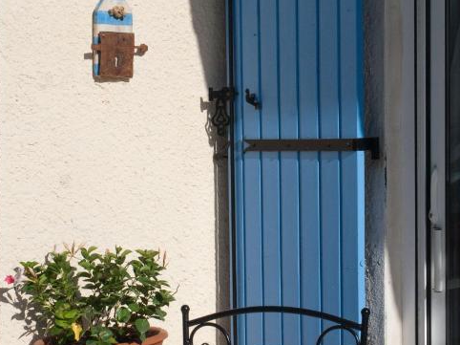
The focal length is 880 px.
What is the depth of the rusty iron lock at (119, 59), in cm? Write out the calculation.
Endpoints: (91, 48), (148, 48)
Physical span ~ 22.5 cm
Apparent span = 148 - 91 = 57 px
Distance = focal length * physical span / apparent span = 880 * 22.5 / 57 = 347.4 cm
